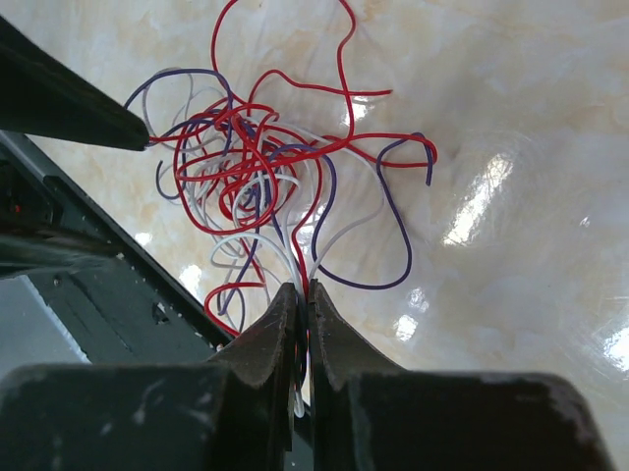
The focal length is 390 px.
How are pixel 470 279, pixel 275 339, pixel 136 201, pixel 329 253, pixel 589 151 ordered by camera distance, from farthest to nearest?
pixel 136 201
pixel 329 253
pixel 470 279
pixel 589 151
pixel 275 339

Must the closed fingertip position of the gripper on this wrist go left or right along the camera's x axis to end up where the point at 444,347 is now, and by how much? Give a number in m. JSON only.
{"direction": "right", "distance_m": 0.064}

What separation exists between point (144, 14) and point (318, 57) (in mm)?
163

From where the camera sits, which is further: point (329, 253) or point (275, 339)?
point (329, 253)

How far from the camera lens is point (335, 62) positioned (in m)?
0.198

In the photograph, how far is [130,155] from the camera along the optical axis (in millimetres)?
303

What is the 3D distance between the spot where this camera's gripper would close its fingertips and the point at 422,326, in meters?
0.069

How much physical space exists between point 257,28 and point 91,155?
0.662ft

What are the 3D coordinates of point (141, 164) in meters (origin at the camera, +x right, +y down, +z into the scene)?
(-0.134, -0.058, 0.296)

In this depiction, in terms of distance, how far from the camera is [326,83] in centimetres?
20.2

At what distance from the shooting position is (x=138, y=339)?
0.309m

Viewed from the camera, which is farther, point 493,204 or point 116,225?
point 116,225

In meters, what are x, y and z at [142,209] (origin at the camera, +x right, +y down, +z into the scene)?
(-0.135, -0.023, 0.300)

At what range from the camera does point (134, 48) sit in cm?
29.0

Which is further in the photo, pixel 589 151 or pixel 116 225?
pixel 116 225

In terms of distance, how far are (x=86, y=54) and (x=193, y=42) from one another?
0.138m

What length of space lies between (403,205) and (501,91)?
6.3cm

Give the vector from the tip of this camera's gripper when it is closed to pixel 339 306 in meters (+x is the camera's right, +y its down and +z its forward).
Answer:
(0.017, 0.017, 0.059)

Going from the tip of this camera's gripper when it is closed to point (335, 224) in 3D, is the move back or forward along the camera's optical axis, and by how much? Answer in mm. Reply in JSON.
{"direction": "forward", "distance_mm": 57}

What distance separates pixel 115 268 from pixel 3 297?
25.6cm

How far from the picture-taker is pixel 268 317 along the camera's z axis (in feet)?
0.356

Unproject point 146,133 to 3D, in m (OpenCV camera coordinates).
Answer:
(-0.064, -0.040, 0.147)

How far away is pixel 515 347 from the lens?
0.162 m

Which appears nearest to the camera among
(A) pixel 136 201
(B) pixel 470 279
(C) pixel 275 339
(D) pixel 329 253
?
(C) pixel 275 339

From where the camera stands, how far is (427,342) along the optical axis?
0.183 m

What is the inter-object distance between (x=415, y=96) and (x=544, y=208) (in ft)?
0.245

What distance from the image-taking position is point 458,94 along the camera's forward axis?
0.548 ft
